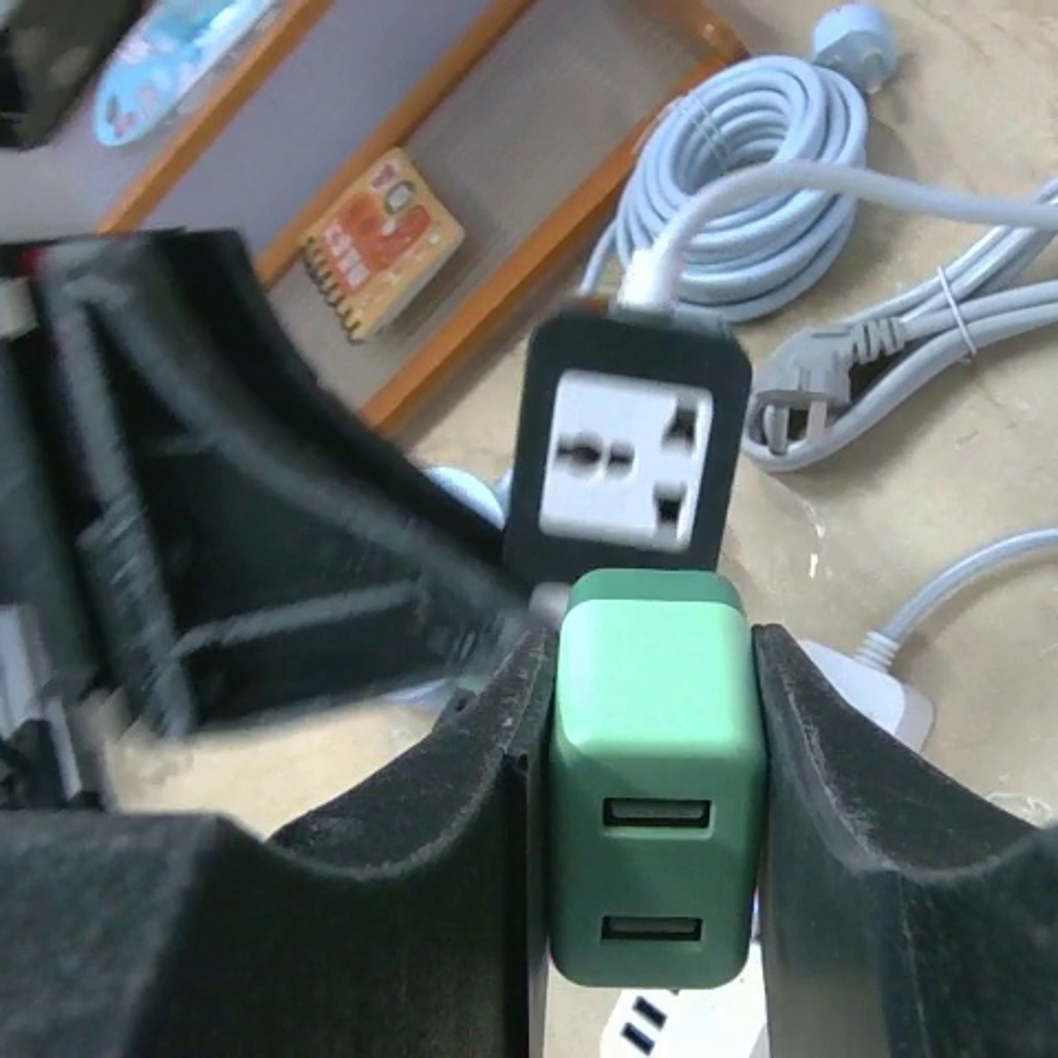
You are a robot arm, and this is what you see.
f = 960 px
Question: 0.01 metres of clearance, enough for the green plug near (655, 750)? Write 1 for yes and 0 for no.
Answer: 0

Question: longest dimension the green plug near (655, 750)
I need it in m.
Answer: 0.053 metres

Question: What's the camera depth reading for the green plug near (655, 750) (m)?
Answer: 0.105 metres

